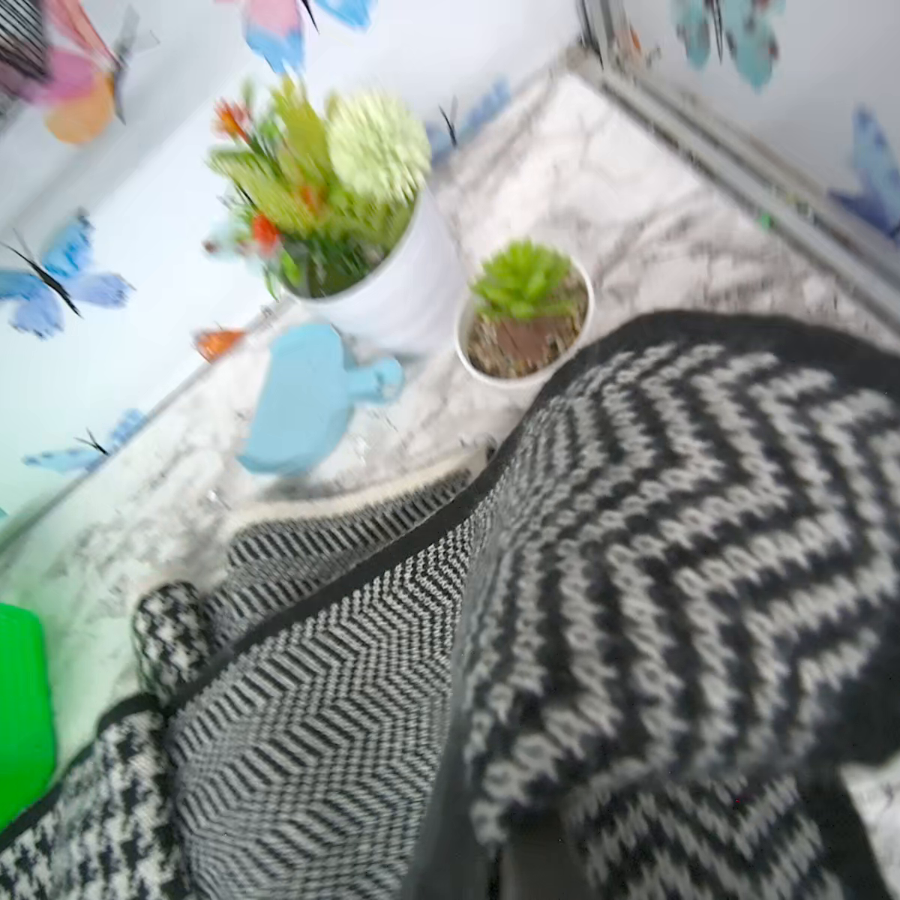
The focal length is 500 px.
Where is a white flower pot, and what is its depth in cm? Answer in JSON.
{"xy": [396, 310], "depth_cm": 37.2}
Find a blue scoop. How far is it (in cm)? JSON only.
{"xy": [311, 385], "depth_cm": 49.1}
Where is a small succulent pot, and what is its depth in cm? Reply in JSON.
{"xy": [521, 329], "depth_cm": 31.7}
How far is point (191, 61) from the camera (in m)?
0.406
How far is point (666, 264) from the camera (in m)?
0.380
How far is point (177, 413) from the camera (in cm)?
57.2
